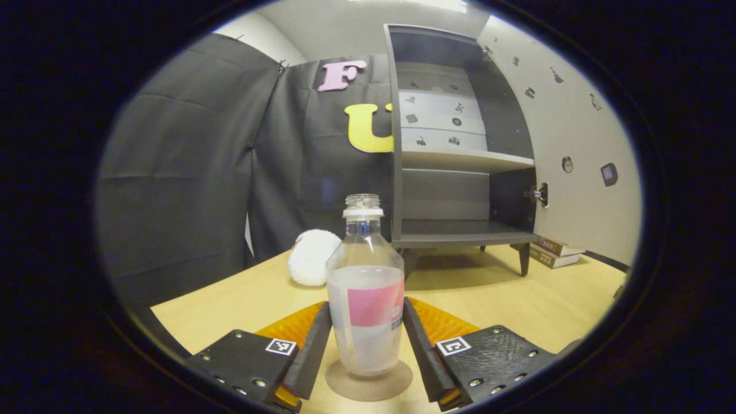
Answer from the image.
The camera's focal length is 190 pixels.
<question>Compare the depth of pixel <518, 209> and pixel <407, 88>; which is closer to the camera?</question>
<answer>pixel <518, 209></answer>
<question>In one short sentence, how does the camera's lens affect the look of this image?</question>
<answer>The wide fisheye lens bends straight lines and leaves dark, rounded borders around the view.</answer>
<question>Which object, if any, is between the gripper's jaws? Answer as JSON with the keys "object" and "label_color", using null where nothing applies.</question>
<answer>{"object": "bottle", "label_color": "pink"}</answer>
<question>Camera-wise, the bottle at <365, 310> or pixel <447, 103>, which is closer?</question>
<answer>bottle at <365, 310></answer>
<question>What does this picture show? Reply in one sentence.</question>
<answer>A fisheye view shows a gripper around an uncapped clear bottle with a pink label on a light wooden table, with a white fluffy object, an open grey cabinet and some books behind it, and letters on a black curtain.</answer>
